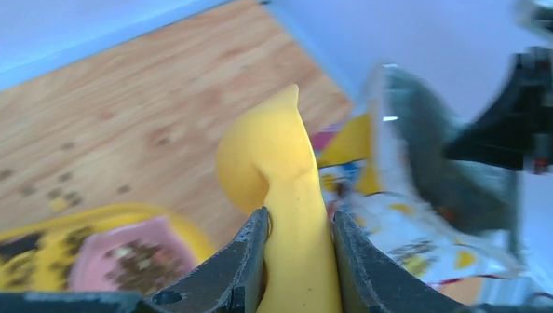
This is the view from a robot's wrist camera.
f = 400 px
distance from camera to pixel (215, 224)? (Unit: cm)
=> 54.4 centimetres.
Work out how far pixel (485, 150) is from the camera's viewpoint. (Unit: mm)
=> 383 millimetres.
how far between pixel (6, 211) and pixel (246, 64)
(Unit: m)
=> 0.417 metres.
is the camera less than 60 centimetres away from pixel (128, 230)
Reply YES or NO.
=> YES.
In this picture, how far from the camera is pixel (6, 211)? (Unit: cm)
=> 44.9 centimetres.
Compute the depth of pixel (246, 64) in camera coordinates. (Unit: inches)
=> 28.1 inches.
